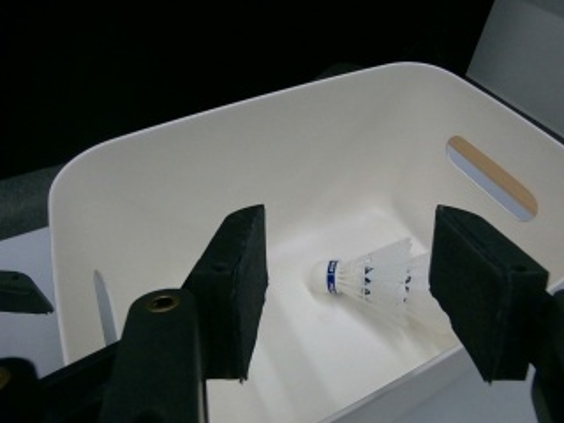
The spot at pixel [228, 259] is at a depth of 3.0 inches.
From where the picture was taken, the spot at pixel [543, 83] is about 48.9 inches away.
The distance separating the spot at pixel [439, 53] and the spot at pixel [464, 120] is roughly 46.1 inches.
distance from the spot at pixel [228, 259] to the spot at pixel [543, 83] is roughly 61.0 inches
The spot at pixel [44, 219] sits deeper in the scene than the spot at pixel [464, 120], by 37.5 inches.
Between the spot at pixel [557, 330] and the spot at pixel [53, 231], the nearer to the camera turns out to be the spot at pixel [557, 330].
